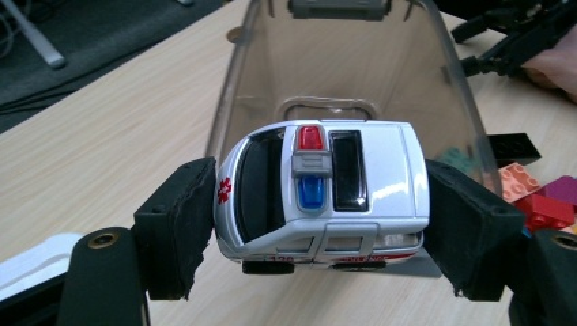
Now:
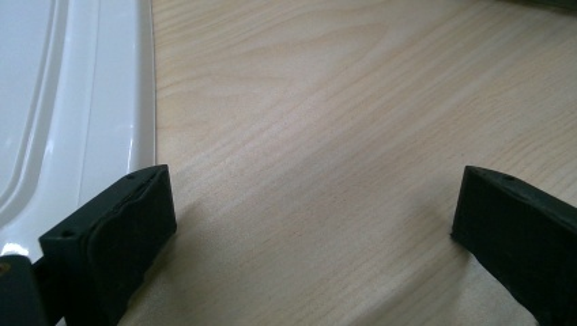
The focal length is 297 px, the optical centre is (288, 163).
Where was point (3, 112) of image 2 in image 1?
out of view
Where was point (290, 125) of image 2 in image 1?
out of view
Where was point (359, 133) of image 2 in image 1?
out of view
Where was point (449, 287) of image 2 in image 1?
out of view
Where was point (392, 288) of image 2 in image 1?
out of view
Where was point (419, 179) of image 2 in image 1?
out of view
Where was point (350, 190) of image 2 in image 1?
out of view
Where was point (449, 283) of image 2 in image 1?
out of view
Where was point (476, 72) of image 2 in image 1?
[312, 319]
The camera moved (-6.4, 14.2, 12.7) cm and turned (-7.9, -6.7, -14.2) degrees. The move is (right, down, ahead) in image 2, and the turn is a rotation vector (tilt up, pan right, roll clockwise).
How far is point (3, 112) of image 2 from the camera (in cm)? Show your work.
In image 1: out of view, so can't triangulate
Estimated depth ~ 12.1 cm
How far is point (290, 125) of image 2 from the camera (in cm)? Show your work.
In image 1: out of view, so can't triangulate
Estimated depth ~ 12.0 cm
